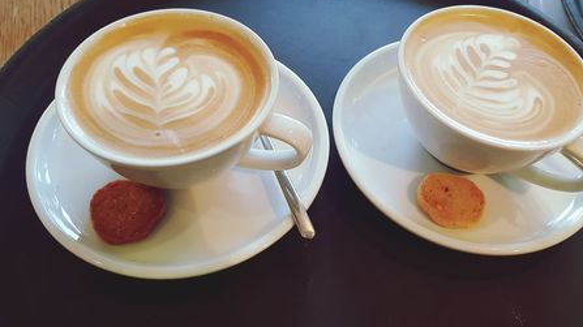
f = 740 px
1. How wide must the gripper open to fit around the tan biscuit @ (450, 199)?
0.036 metres
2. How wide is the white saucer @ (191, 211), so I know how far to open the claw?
0.142 metres
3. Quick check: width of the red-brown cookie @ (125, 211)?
0.037 metres
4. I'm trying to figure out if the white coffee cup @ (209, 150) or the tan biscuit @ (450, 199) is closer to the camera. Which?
The white coffee cup
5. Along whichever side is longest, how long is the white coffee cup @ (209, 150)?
0.121 metres
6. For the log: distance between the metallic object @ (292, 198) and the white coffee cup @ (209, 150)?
0.058 metres
